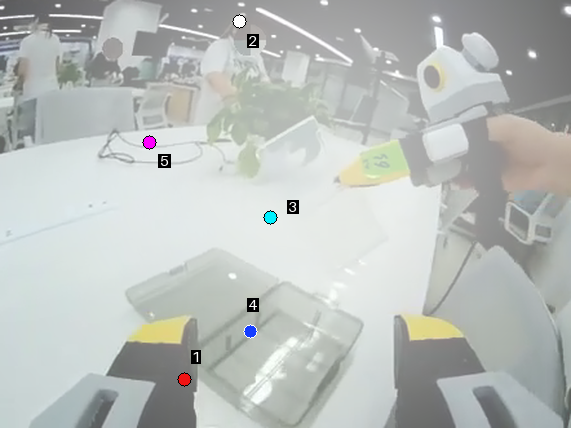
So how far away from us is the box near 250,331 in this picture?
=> 29.9cm
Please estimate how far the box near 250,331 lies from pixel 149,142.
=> 85.7cm
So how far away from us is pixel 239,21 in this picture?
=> 135.8cm
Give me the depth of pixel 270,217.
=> 57.9cm
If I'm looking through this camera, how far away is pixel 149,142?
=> 89.9cm
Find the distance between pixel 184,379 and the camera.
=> 7.1cm
